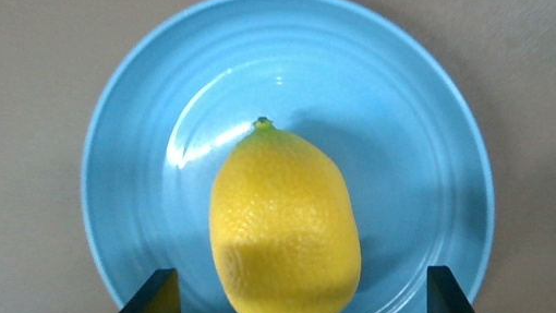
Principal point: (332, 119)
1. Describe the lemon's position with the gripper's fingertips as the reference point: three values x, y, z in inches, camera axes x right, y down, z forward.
(-0.2, -0.8, -0.5)
